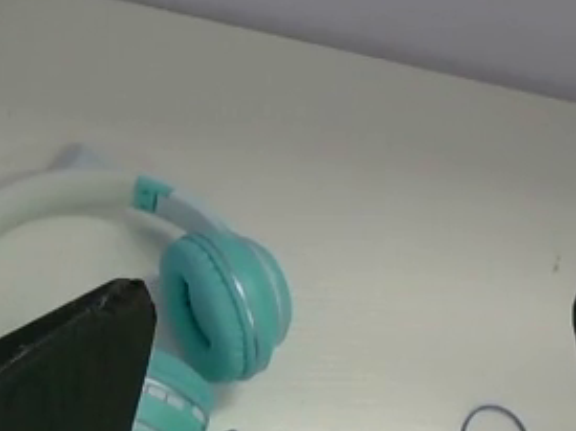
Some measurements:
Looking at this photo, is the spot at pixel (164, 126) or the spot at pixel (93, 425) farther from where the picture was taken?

the spot at pixel (164, 126)

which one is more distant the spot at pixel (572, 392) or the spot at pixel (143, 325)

the spot at pixel (572, 392)

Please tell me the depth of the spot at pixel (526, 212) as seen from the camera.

667 mm

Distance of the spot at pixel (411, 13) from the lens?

676 mm

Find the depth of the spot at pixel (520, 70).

744 mm

